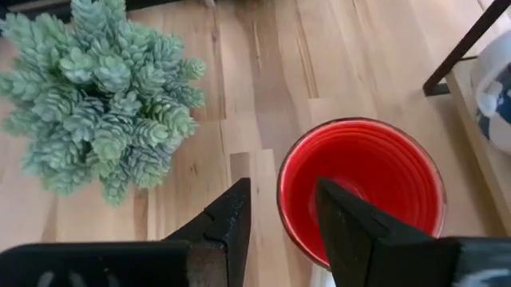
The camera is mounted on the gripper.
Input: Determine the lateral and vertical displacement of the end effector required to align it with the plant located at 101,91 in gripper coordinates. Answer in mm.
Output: 114 mm left, then 29 mm up.
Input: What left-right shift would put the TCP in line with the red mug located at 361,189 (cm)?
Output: 5.9 cm right.
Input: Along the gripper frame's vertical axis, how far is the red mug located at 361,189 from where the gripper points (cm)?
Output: 3.7 cm down.
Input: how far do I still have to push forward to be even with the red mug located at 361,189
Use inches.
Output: 2.4 in.
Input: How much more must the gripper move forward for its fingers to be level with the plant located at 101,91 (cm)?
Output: 7.3 cm.
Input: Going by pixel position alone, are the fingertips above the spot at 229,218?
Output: Yes.
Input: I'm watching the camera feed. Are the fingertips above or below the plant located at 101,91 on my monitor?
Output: Below.
